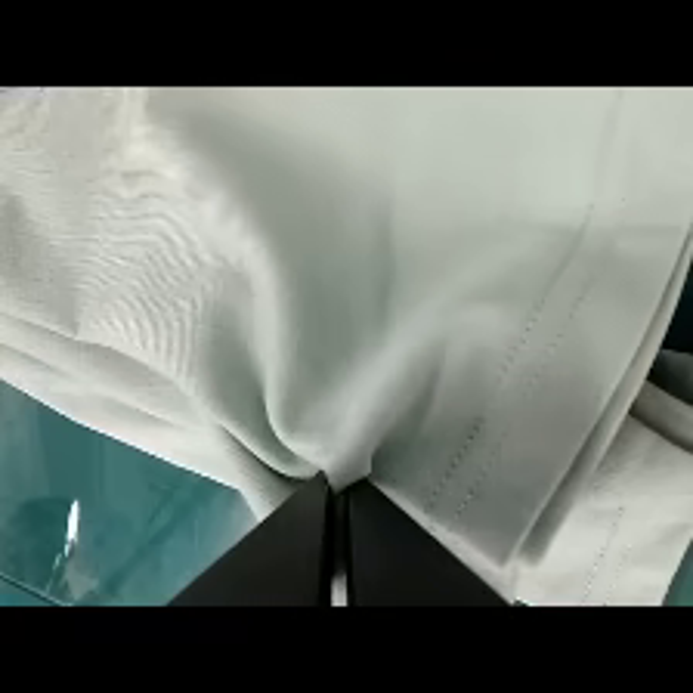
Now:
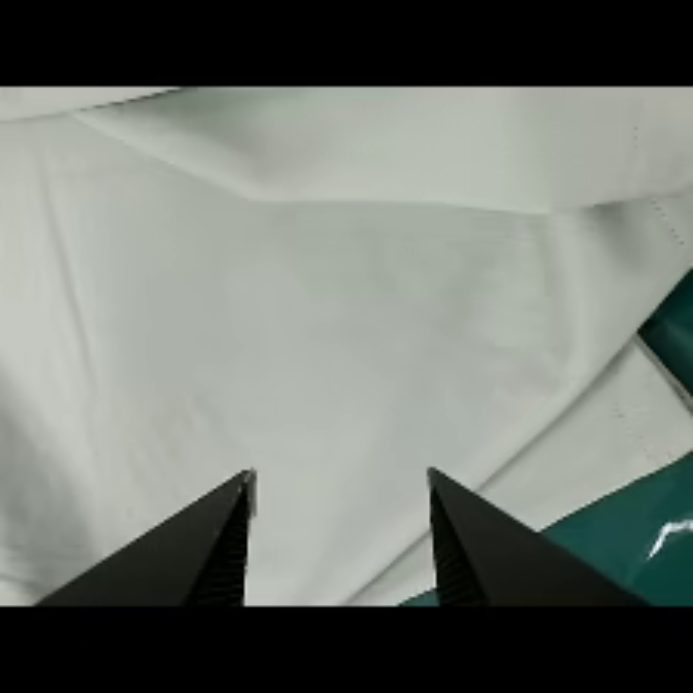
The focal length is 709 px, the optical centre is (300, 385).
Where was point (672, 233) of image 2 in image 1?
out of view
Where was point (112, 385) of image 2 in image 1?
[19, 252]
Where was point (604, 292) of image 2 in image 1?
out of view
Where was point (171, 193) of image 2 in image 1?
out of view
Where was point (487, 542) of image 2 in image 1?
on the gripper
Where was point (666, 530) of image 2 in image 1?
out of view
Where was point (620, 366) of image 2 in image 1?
out of view
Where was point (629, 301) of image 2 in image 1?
out of view
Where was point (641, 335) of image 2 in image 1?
out of view
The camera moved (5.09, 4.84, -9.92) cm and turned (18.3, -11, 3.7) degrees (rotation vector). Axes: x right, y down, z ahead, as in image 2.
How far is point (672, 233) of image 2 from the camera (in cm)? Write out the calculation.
In image 1: out of view, so can't triangulate
Depth: about 22.1 cm
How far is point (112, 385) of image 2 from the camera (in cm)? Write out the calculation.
In image 1: (19, 252)
Lens distortion: small
Corrected for the turn = (19, 252) rotated by (-18.3, 11, -3.7) degrees = (169, 495)
Disparity in y = 495 - 385 = 110 px
Pixels from centre = 495 - 385 = 110 px
Depth = (focal length * move down - pixels from centre * move ahead) / disparity = (709 * 4.84 - 110 * (-9.92)) / 110 = (3431.56 - (-1091.2)) / 110 = 4522.76 / 110 = 41.1 cm
